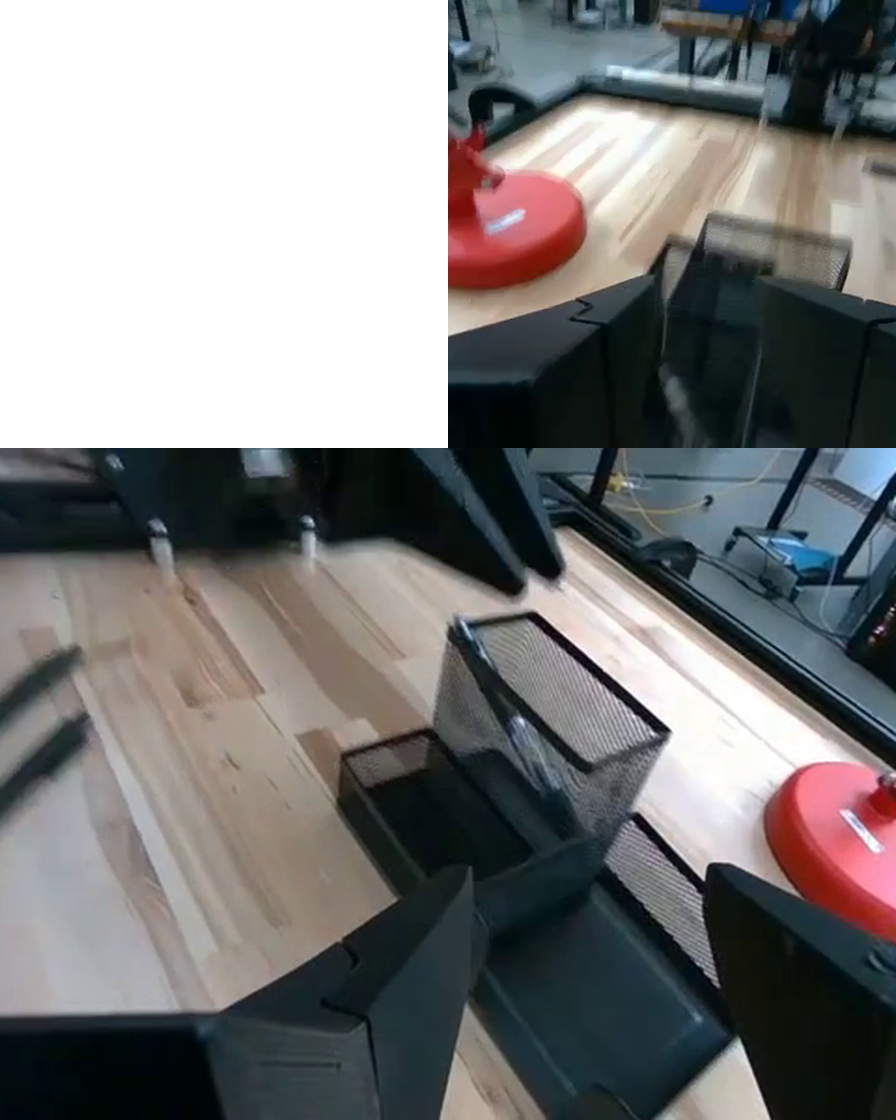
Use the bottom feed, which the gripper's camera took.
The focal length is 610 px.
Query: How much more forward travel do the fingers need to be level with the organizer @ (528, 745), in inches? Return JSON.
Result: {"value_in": 6.1}
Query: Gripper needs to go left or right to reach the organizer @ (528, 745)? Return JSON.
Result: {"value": "left"}
